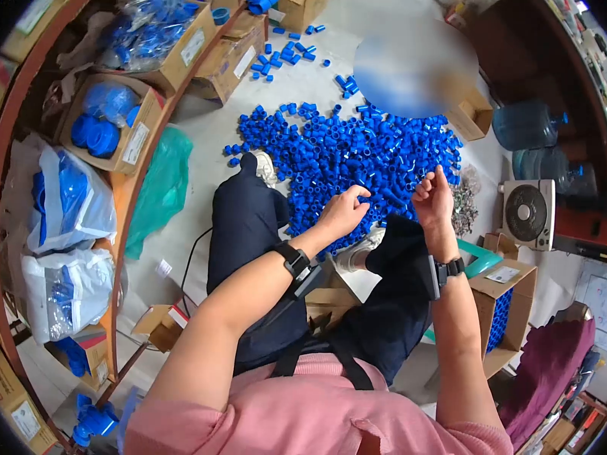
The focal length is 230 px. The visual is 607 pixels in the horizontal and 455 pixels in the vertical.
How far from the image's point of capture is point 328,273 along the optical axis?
34.29 inches

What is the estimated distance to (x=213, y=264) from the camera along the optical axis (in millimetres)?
355

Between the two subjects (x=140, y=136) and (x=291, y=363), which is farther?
(x=140, y=136)

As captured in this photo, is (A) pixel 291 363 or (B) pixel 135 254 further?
(B) pixel 135 254

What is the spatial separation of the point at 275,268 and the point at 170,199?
2.128 feet

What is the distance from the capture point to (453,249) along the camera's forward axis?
32.1cm

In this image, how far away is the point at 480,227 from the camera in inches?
37.59

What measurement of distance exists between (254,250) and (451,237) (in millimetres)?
318

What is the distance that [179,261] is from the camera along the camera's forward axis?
2.677 ft

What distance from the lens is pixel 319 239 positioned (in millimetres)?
362

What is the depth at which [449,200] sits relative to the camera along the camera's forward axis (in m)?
0.342

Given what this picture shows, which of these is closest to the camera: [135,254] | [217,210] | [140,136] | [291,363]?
[291,363]

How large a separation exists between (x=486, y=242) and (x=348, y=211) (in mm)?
1021

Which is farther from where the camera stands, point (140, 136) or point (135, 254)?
point (135, 254)

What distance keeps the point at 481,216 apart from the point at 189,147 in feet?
4.444

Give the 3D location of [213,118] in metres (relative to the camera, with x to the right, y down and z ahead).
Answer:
(-0.338, -0.411, 0.763)

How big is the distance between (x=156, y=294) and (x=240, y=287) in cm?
74.7

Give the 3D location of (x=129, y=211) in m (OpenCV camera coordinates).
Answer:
(-0.437, -0.041, 0.467)

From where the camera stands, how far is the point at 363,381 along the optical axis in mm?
299

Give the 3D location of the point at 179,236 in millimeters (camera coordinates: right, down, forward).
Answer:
(-473, 32, 803)

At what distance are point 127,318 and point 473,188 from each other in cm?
174.4

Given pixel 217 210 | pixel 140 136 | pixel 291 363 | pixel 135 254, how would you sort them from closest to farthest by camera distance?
pixel 291 363 → pixel 217 210 → pixel 140 136 → pixel 135 254

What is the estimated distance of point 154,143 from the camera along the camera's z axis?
0.465 m
